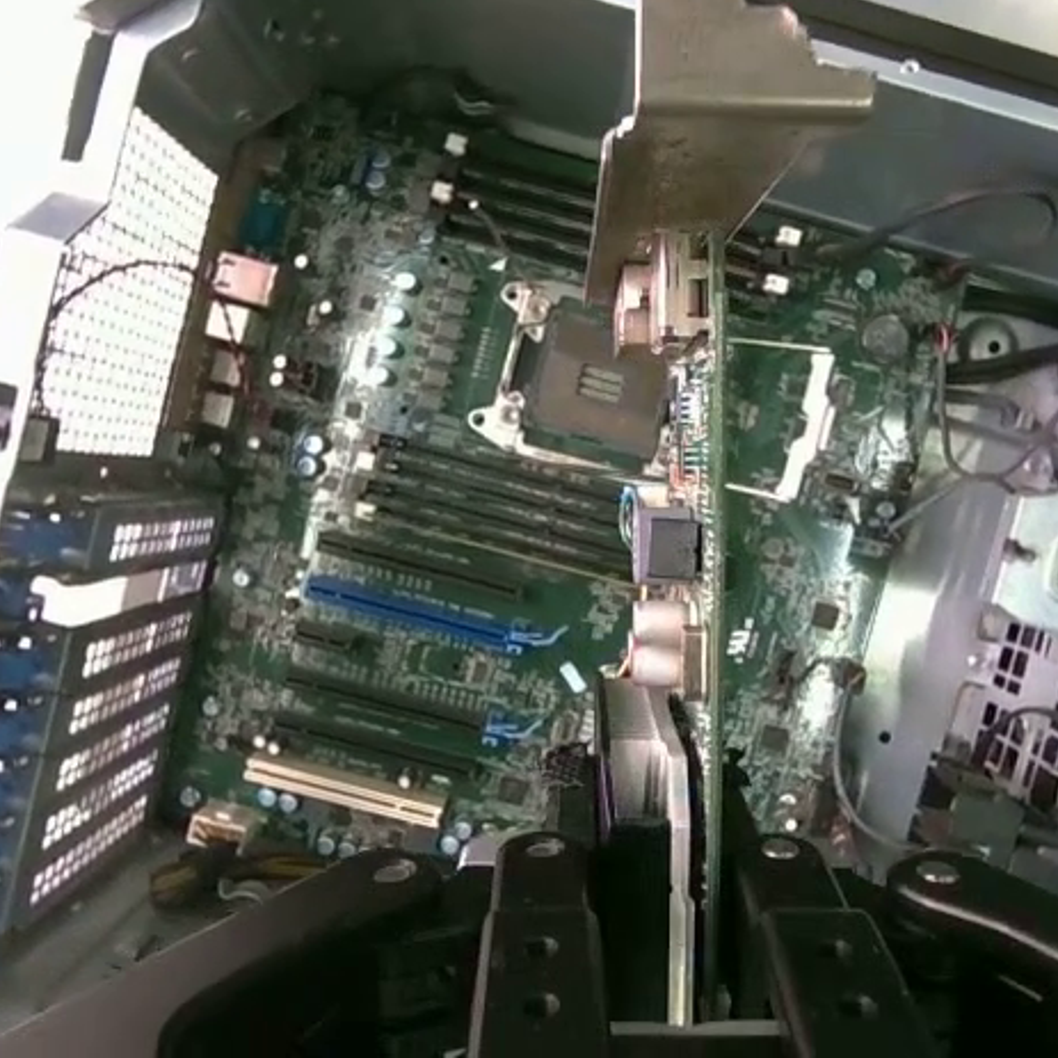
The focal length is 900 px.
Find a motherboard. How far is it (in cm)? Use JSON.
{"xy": [442, 442], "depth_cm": 38.8}
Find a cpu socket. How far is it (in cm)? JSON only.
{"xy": [579, 405], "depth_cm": 38.7}
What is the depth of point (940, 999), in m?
0.098
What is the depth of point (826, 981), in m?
0.079
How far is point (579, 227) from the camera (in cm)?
38.4
